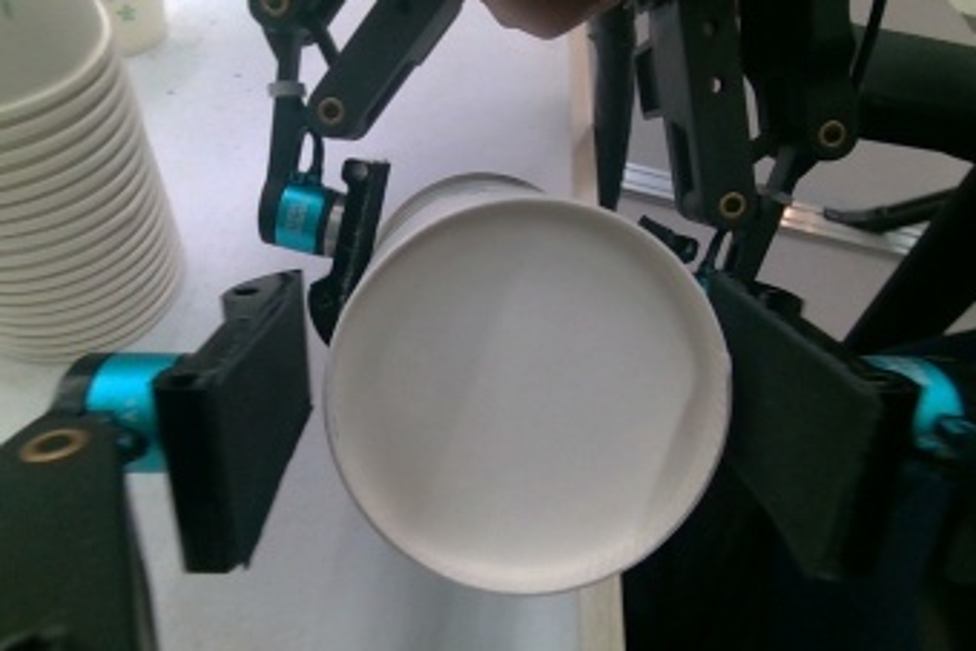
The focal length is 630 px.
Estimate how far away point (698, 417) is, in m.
0.079
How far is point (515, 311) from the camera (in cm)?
7.5
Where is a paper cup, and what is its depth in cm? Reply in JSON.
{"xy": [529, 371], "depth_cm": 7.7}
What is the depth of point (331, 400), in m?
0.074
